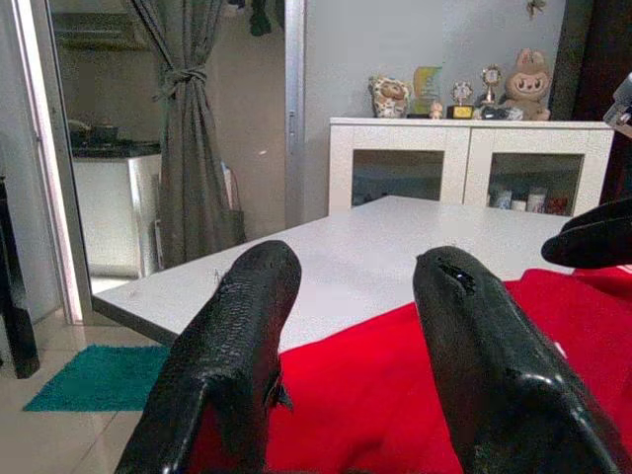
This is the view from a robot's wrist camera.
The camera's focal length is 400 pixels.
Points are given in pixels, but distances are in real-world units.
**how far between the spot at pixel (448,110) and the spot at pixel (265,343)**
About 1378 mm.

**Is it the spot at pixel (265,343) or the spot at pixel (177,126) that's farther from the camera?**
The spot at pixel (177,126).

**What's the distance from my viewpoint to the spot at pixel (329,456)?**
About 189 mm.

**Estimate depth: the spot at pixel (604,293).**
About 319 mm.

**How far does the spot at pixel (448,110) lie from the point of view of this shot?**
About 1298 mm.

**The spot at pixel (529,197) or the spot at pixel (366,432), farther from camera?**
The spot at pixel (529,197).

